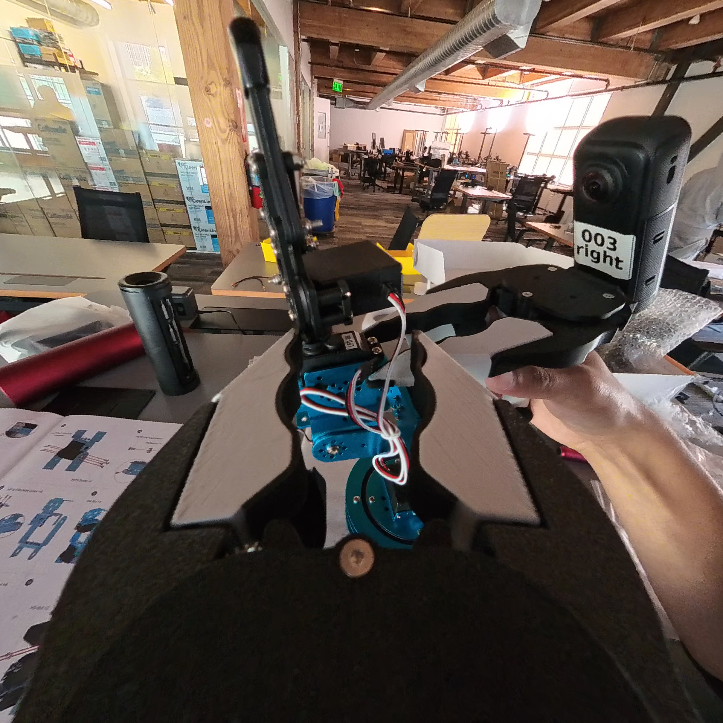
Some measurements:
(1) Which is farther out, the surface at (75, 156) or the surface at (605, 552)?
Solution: The surface at (75, 156).
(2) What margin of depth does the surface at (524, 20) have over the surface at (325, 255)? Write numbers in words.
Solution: Two thousand nine hundred eighty-three millimetres.
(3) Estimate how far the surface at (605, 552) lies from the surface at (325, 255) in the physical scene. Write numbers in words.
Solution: One hundred thirty-nine millimetres.
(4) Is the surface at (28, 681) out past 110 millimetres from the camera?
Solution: Yes.
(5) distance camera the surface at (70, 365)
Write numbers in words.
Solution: Four hundred fifty-two millimetres.
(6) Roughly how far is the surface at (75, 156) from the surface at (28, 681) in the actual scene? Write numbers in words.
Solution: Four thousand nine hundred sixty-five millimetres.
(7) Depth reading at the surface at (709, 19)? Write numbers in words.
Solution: Four thousand three hundred nine millimetres.
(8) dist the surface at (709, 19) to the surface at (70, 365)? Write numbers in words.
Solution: Eight thousand two hundred fifteen millimetres.
